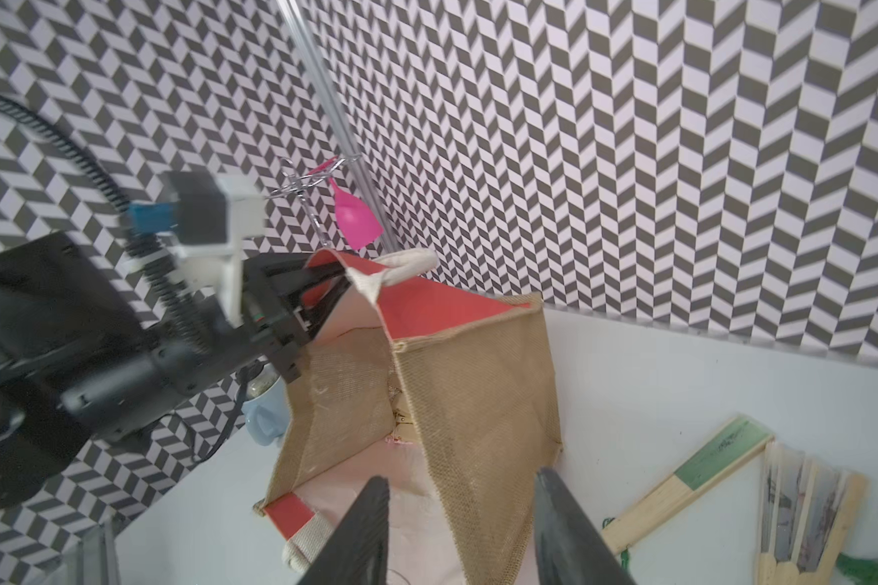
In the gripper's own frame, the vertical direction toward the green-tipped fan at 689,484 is down.
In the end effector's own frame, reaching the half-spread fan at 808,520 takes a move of 33 cm to the right, 21 cm down and 12 cm forward.
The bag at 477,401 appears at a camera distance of 25 cm.
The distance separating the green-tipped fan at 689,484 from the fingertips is 39 cm.
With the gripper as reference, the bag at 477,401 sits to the right.
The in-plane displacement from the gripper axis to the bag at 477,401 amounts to 3 cm to the right and 9 cm down.
